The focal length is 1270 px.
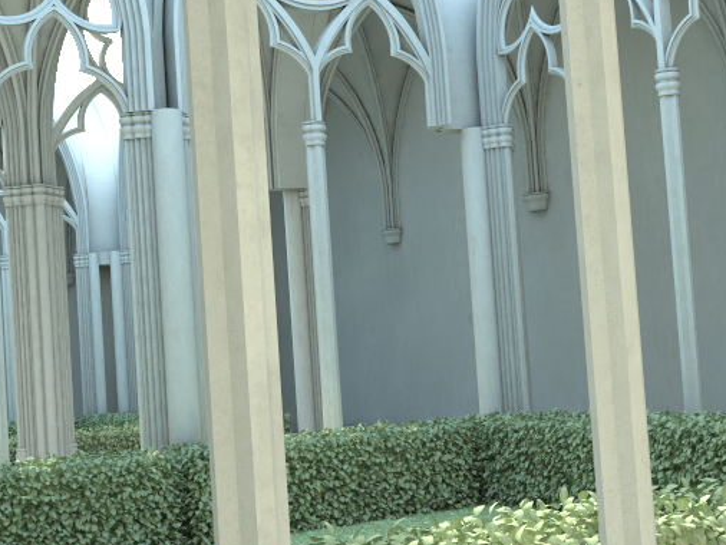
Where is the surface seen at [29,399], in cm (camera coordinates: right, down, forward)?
(-413, 158, 1603)

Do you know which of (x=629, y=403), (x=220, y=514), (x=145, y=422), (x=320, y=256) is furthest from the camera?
(x=320, y=256)

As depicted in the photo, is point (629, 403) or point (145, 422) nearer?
point (629, 403)

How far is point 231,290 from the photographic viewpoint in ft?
11.0

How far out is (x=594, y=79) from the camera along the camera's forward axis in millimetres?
4016

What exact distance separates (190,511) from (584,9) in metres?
7.95

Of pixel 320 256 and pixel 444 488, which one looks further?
pixel 320 256

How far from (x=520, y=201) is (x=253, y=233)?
17.6 metres

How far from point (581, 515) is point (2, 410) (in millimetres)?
7491

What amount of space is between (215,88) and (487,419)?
988 cm

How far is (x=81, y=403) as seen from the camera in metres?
29.2

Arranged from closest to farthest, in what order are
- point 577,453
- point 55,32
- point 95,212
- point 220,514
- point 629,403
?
point 220,514, point 629,403, point 577,453, point 55,32, point 95,212

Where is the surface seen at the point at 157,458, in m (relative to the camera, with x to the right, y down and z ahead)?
(-1.75, 1.59, 10.94)

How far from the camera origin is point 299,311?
17.9 m

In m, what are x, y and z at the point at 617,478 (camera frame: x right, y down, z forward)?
(0.80, 0.64, 3.94)

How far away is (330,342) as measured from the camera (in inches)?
510

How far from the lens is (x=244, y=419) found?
10.9 ft

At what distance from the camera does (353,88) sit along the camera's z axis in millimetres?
24062

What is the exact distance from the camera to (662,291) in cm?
1781

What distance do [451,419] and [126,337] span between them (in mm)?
13550

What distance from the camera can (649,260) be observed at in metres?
18.0

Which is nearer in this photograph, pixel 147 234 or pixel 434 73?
pixel 147 234

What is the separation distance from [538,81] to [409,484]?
9785 mm
